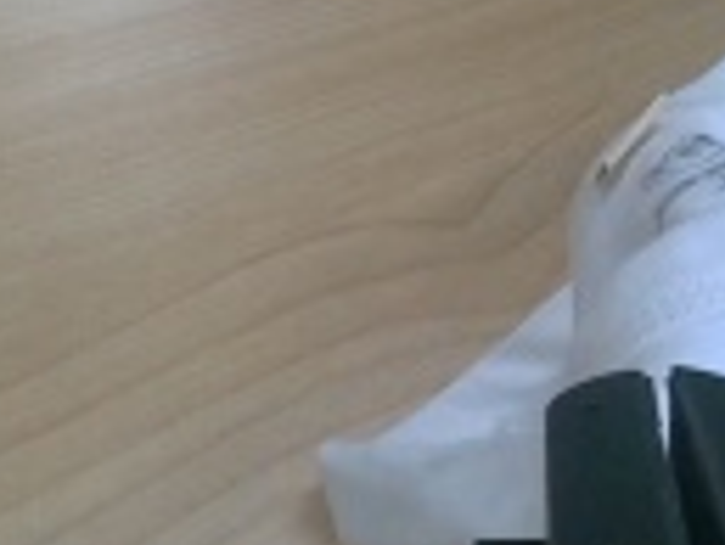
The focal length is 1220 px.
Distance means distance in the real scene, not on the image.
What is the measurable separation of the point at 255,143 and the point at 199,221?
0.027 metres

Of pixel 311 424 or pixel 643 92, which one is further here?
pixel 643 92

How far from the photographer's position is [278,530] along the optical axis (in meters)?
0.214

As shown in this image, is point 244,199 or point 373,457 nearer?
point 373,457

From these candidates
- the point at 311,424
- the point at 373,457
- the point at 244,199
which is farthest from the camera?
the point at 244,199

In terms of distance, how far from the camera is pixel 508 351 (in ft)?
0.796

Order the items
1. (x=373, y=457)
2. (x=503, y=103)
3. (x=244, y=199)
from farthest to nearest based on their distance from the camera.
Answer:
(x=503, y=103)
(x=244, y=199)
(x=373, y=457)

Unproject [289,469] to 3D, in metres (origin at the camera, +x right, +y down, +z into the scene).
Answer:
(-0.013, 0.036, 0.223)

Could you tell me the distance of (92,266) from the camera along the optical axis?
24.6cm

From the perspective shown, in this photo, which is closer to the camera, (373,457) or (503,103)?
(373,457)

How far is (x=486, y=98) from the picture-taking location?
0.302 meters

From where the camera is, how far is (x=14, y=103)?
10.65 inches

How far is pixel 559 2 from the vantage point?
33.5 cm

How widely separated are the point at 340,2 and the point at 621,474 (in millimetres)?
243

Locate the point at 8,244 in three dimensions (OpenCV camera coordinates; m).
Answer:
(-0.066, -0.005, 0.246)

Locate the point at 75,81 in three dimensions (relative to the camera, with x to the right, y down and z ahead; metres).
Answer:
(-0.060, -0.040, 0.279)

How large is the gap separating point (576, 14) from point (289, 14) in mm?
79

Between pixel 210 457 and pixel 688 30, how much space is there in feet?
0.639

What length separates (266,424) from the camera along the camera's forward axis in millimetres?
228

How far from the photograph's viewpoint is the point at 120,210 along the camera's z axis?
0.257m

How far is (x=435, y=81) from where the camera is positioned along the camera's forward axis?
302mm

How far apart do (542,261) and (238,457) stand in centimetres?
8.5

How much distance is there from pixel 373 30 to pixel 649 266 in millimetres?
166
